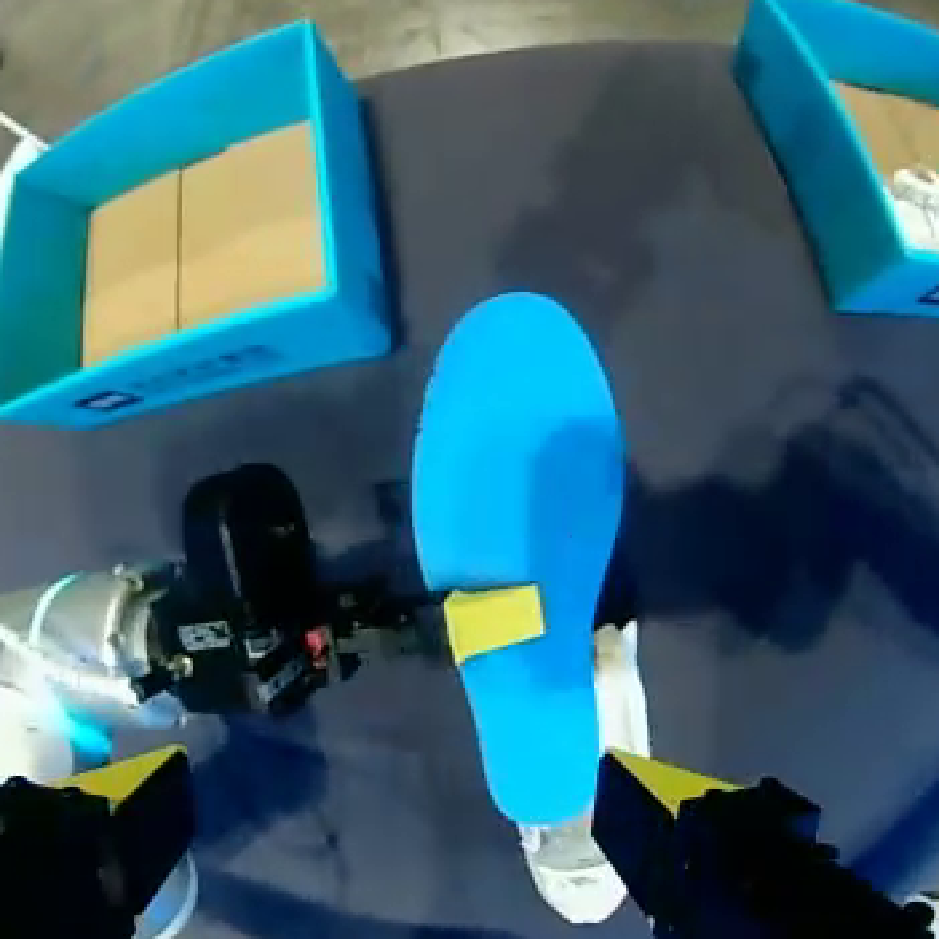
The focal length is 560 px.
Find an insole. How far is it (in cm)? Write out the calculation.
Location: (517, 525)
Opposite edges: (418, 561), (611, 561)
Apparent size = 611 - 418 = 193 px
Actual size ≈ 8.1 cm
Depth = focal length · actual size / apparent size = 560 · 8.1 / 193 = 23.5 cm
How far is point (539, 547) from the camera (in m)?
0.225
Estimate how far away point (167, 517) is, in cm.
53.7
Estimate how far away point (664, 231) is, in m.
0.394
